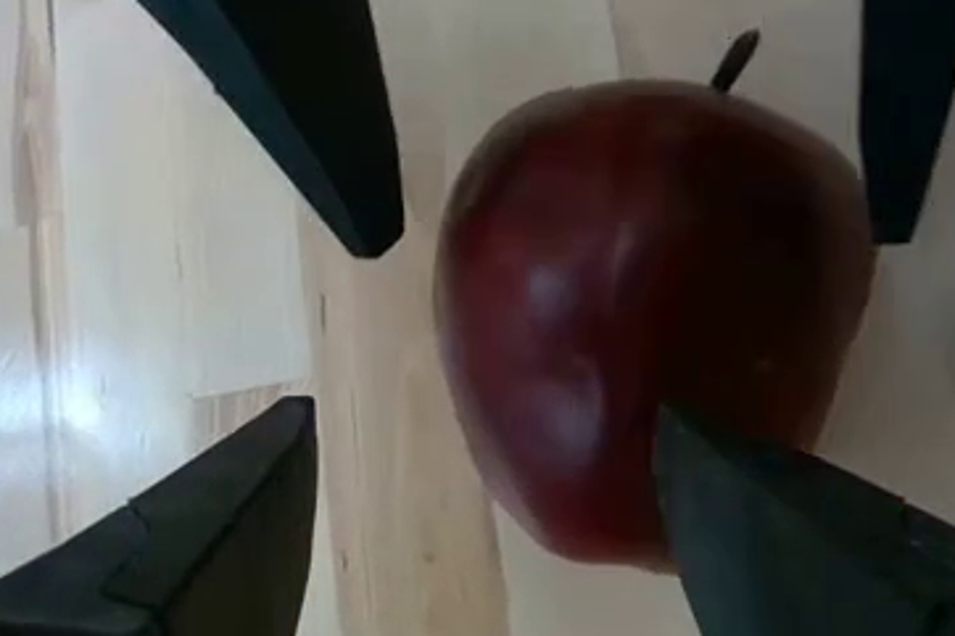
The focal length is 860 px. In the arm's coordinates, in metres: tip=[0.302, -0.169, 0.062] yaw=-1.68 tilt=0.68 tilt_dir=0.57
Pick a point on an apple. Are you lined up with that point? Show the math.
Apple: at (655, 315)
Going straight down, the gripper lands at: (526, 430)
Offset right in the image ~ 0.019 m
Offset up in the image ~ 0.015 m
Image right, in the arm's axes = (cos(yaw), sin(yaw)) = (cos(-1.68), sin(-1.68)) = (-0.109, -0.994)
Image up, in the arm's axes = (-sin(yaw), cos(yaw)) = (0.994, -0.109)
Move = offset right * image right + offset up * image up = 0.019 * (-0.109, -0.994) + 0.015 * (0.994, -0.109) = (0.013, -0.021) m
Target = tip + move = (0.302, -0.169) + (0.013, -0.021) = (0.315, -0.190) m
Length of the move = sqrt(0.013**2 + (-0.021)**2) = 0.025 m
Lined up (within 0.02 m)? 0.025 >= 0.02, so no
